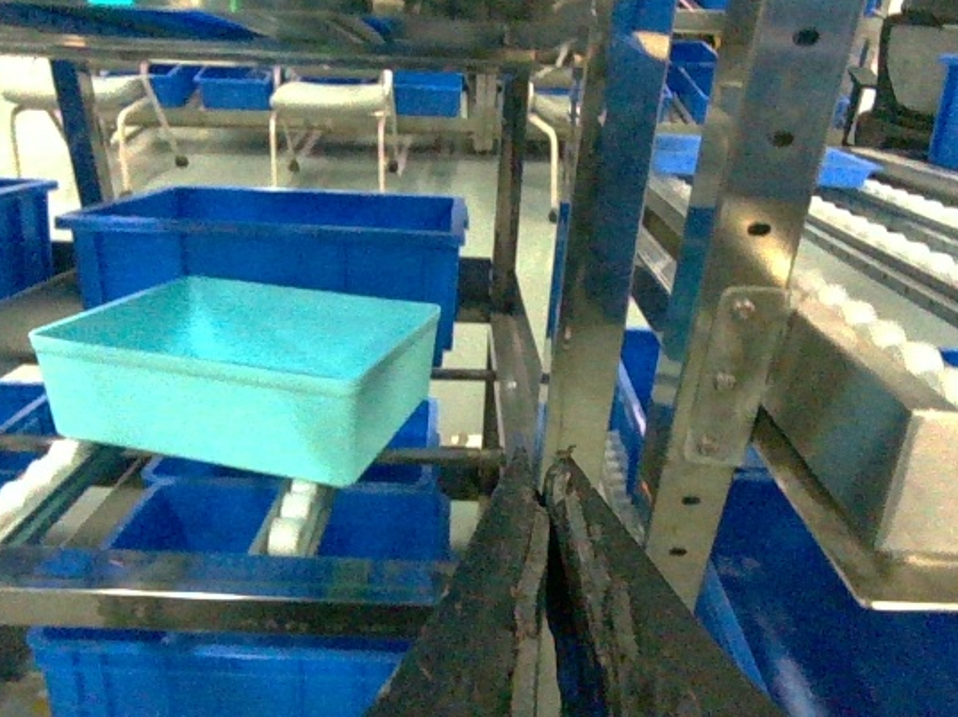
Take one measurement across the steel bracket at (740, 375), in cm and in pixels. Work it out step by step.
Actual size: about 3.9 cm
Edge pixels: (702, 364), (763, 383)
Size in the image = sqrt((763 - 702)^2 + (383 - 364)^2) = 64 px
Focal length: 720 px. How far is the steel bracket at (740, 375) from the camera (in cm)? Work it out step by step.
Depth = focal length * actual size / size in the image = 720 * 3.9 / 64 = 43.9 cm
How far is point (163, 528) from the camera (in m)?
1.010
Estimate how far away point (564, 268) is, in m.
0.393
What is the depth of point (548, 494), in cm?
8.9
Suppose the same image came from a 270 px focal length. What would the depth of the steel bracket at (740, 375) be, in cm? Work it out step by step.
Depth = focal length * actual size / size in the image = 270 * 3.9 / 64 = 16.5 cm
